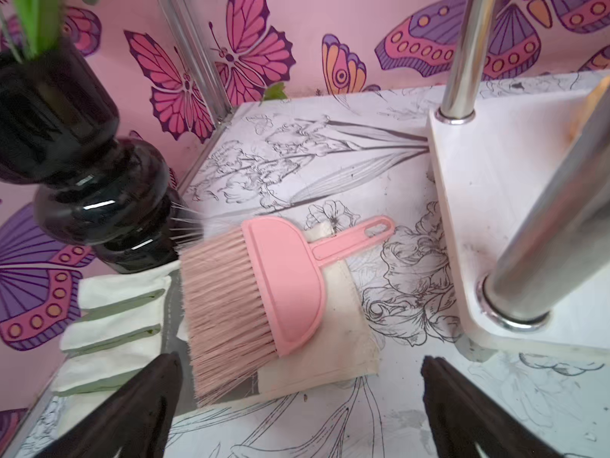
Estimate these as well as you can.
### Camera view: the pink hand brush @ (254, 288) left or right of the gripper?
left

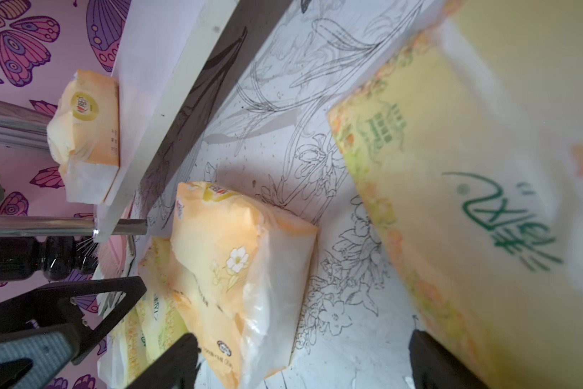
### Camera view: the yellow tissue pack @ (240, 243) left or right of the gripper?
left

